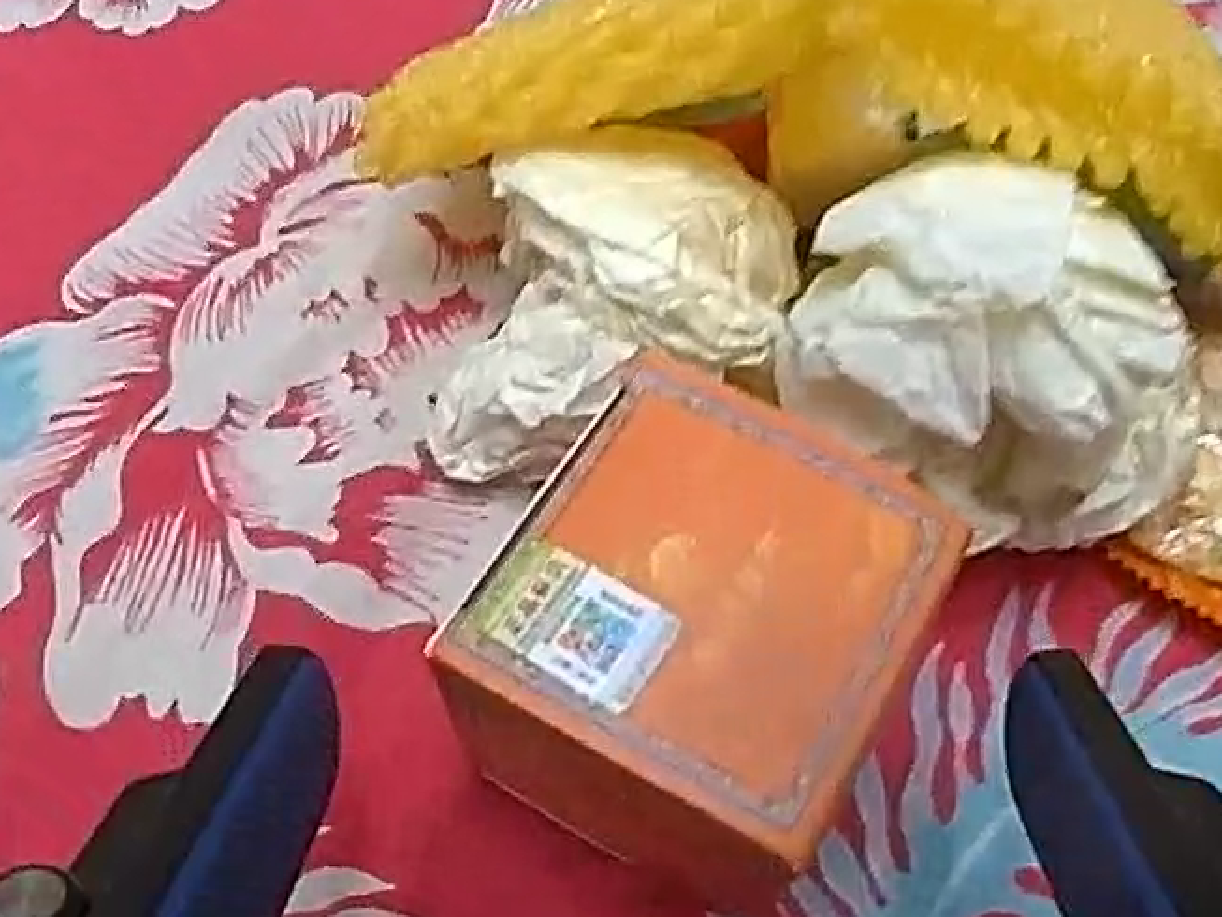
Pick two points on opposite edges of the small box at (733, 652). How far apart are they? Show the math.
Real size ≈ 4.3 cm
Opposite edges: (518, 528), (876, 735)
Size in pixels = √((876 − 518)² + (735 − 528)²) = 414 px
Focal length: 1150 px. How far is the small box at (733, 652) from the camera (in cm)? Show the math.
Depth = focal length × real size ÷ size in pixels = 1150 × 4.3 ÷ 414 = 11.9 cm
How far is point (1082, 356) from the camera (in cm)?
12.9
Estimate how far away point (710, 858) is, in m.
0.117
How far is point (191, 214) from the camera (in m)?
0.208
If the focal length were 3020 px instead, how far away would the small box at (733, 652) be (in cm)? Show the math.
Depth = focal length × real size ÷ size in pixels = 3020 × 4.3 ÷ 414 = 31.4 cm
